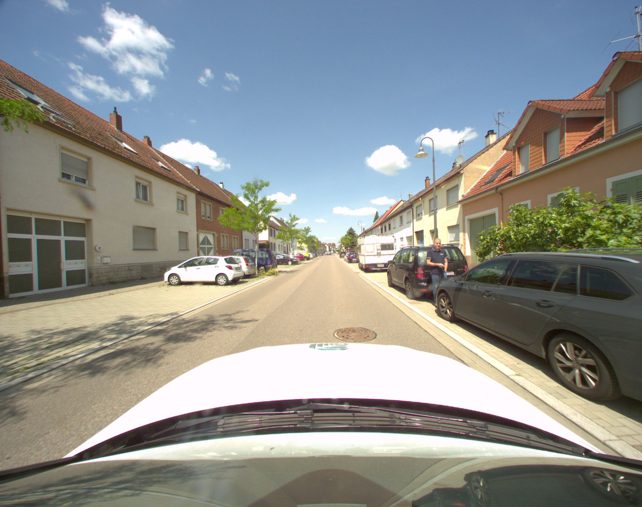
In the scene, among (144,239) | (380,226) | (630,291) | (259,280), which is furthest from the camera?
(380,226)

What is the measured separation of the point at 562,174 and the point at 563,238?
4474 millimetres

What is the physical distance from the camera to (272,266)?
18.2m

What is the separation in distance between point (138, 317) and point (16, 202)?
27.0ft

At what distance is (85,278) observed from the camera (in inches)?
470

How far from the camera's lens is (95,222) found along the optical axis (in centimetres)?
1218

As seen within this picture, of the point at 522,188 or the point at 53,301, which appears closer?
the point at 53,301

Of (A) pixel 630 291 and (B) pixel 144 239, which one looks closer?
(A) pixel 630 291

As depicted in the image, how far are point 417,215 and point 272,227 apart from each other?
32.5 metres

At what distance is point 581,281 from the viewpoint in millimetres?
2543

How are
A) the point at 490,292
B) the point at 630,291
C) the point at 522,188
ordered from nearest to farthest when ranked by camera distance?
the point at 630,291, the point at 490,292, the point at 522,188

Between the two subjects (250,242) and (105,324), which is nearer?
(105,324)

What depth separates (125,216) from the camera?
1404 centimetres

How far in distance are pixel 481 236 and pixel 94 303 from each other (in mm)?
13705

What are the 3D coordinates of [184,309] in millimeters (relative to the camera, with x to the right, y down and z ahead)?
(-4114, 1659, 7007)

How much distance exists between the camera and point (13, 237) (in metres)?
9.20

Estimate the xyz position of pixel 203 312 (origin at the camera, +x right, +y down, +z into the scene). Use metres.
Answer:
(-3.37, 1.66, 6.66)

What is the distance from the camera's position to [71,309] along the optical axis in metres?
6.95

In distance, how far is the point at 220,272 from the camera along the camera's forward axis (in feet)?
39.5

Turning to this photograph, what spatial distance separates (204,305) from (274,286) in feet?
13.6

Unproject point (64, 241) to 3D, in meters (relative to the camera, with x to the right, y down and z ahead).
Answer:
(-11.97, -0.49, 11.03)

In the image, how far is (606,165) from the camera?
25.8 feet

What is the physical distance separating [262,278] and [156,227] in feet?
27.7
